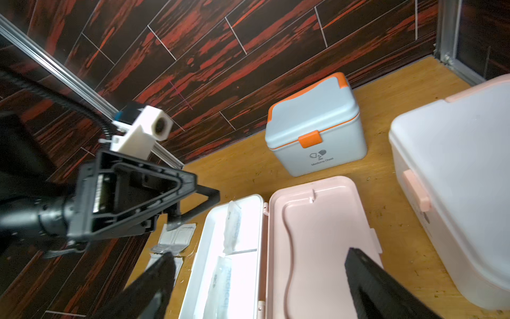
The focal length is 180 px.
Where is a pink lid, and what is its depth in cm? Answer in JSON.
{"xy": [317, 218], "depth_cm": 31.1}
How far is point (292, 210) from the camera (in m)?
0.34
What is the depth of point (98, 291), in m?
0.65
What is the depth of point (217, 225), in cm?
41.6
